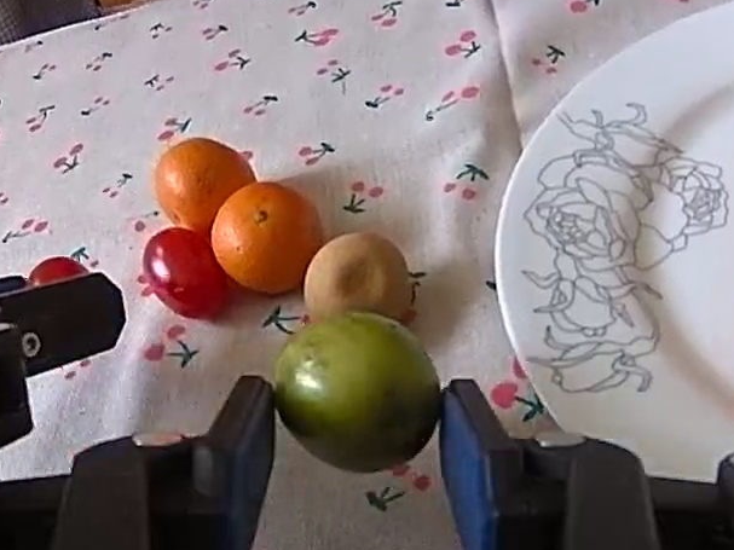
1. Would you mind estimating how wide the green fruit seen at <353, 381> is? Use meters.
0.03 meters
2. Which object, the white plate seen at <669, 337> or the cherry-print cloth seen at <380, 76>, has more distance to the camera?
the cherry-print cloth
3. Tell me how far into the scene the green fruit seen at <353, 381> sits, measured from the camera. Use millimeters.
135 millimeters
